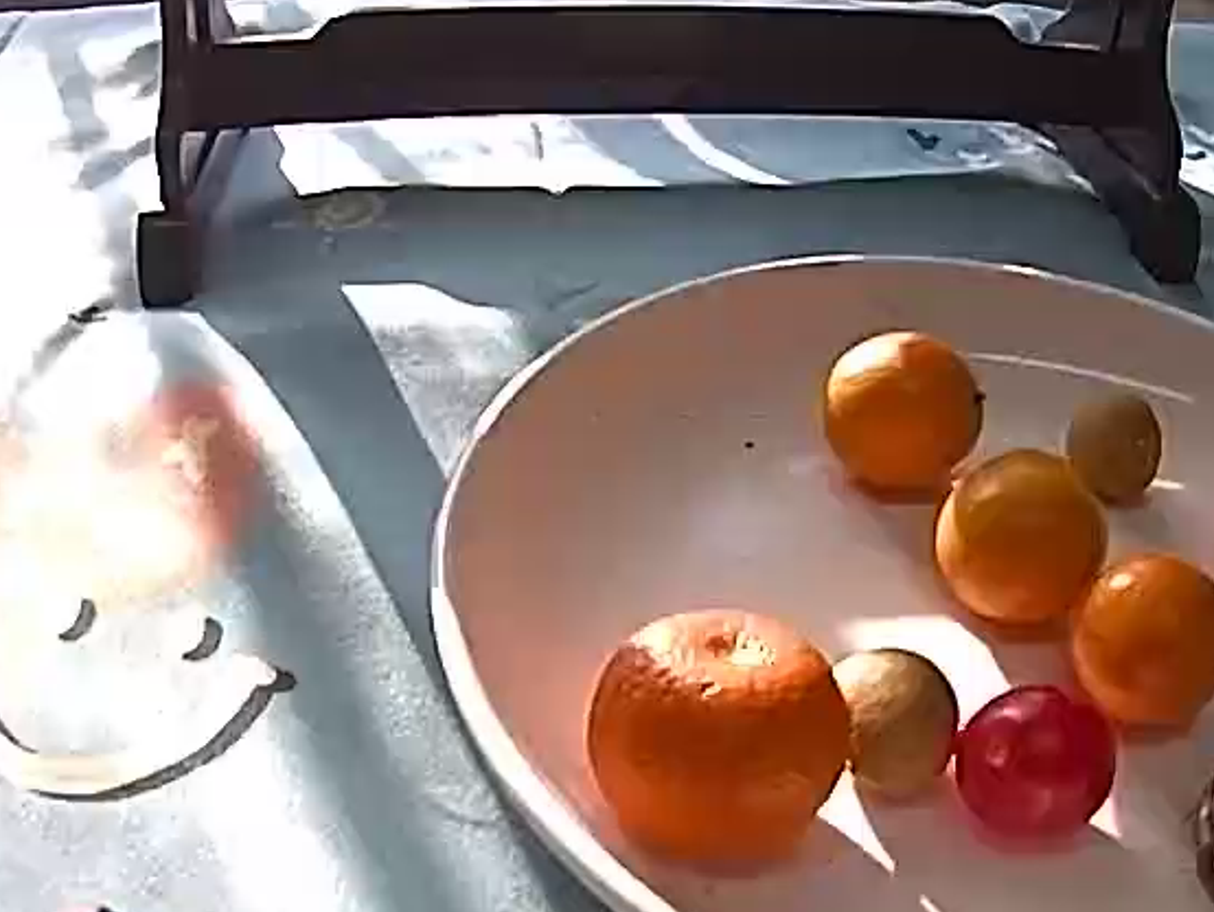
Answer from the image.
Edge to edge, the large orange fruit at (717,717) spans 4.6 cm.
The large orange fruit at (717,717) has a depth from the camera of 22.6 cm.
